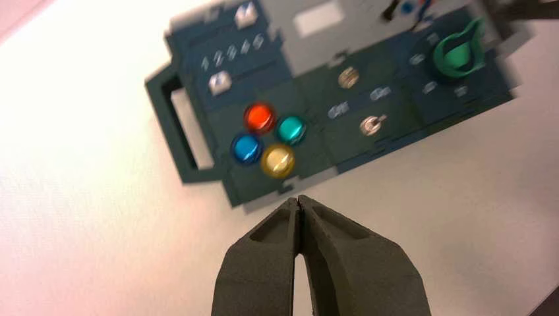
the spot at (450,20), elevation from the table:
8.0 cm
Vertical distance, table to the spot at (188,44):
7.0 cm
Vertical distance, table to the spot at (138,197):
0.0 cm
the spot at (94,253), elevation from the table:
0.0 cm
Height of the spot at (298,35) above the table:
7.3 cm
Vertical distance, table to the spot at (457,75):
10.0 cm
